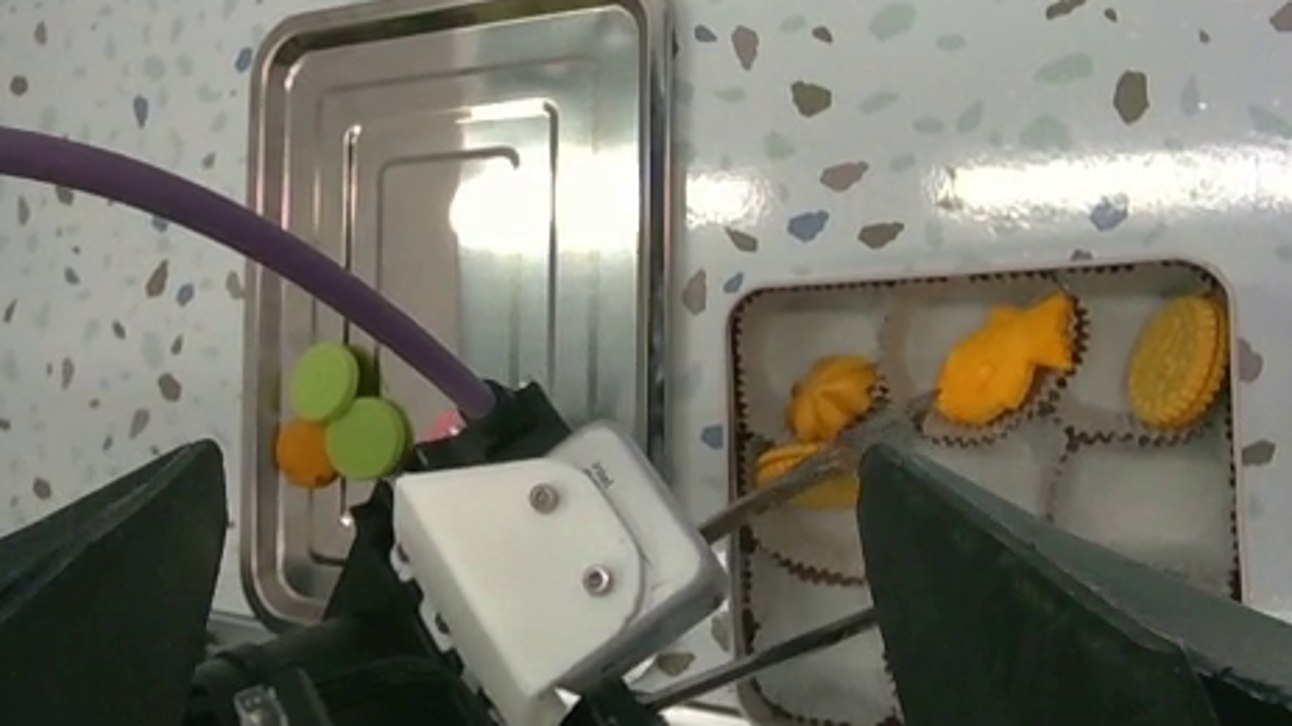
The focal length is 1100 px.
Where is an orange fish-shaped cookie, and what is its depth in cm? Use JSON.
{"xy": [983, 383], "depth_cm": 42.2}
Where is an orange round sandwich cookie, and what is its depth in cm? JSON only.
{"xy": [1181, 350], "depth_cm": 38.4}
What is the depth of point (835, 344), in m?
0.47
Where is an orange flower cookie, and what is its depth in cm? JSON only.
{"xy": [835, 392], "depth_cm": 44.5}
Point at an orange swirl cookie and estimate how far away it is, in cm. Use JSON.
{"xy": [835, 495], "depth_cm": 45.5}
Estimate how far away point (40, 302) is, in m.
0.73
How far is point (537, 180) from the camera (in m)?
0.55
